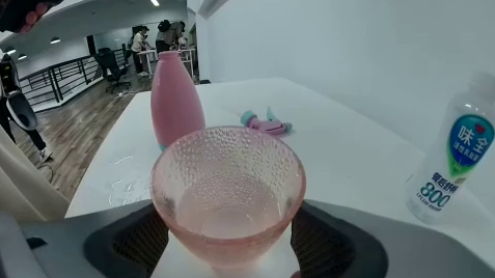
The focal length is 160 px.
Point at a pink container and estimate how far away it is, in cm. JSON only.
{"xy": [175, 105], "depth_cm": 20.8}
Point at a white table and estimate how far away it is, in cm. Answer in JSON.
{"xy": [333, 142], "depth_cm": 25.4}
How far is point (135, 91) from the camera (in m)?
3.132
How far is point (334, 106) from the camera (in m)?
0.392
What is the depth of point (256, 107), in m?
0.395
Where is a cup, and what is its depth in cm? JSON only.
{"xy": [227, 192], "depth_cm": 10.3}
